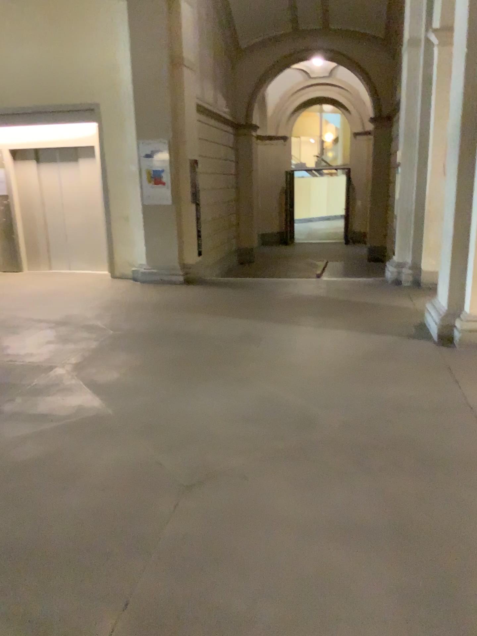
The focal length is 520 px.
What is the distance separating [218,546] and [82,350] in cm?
298

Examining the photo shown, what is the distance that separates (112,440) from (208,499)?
874 millimetres

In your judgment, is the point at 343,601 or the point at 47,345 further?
the point at 47,345

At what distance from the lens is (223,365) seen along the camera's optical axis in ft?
14.3

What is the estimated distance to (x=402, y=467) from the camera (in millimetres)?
2777

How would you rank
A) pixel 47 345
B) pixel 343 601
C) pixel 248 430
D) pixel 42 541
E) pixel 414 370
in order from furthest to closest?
pixel 47 345 > pixel 414 370 > pixel 248 430 > pixel 42 541 > pixel 343 601

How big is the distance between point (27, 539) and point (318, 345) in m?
3.08

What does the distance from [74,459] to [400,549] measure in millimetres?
1758

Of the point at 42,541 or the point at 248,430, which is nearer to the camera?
the point at 42,541

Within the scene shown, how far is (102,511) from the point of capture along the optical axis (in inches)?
96.7

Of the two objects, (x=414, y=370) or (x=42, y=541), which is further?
(x=414, y=370)

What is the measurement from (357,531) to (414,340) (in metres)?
2.90

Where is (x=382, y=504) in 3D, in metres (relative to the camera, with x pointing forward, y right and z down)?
(2.47, 0.68, 0.91)

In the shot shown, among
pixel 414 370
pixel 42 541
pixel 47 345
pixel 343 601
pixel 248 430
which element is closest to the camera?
pixel 343 601

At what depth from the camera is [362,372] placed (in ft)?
13.5

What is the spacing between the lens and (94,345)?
4.92m

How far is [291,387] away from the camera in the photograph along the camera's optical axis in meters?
3.87

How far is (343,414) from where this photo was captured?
3393 mm

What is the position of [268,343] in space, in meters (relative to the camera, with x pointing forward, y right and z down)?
(4.89, 0.29, 0.30)

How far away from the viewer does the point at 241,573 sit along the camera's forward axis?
2.06 meters

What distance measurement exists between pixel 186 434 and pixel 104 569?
3.73 feet

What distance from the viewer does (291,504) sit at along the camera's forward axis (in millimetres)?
2484

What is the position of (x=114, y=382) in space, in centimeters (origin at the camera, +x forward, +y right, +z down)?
(403, -95, 55)
